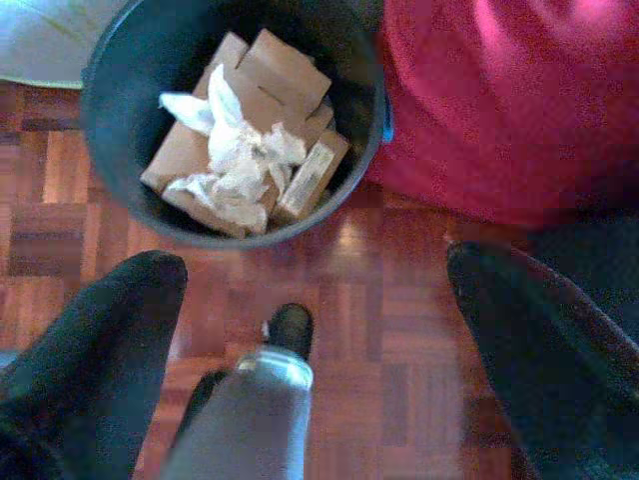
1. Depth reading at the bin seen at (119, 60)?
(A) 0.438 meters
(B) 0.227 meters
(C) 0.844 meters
(A)
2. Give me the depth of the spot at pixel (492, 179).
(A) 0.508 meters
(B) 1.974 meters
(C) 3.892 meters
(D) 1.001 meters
(A)
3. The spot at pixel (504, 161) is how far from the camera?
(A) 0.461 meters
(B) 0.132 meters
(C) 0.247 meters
(A)
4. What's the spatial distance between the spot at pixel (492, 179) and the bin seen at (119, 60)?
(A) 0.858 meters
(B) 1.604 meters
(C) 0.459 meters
(C)
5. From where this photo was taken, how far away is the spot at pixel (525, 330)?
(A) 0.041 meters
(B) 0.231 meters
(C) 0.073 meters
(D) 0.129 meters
(C)
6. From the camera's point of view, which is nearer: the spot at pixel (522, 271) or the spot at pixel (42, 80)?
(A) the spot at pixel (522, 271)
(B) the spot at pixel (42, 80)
(A)
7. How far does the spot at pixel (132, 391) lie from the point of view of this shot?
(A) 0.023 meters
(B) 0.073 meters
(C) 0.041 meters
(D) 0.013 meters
(B)
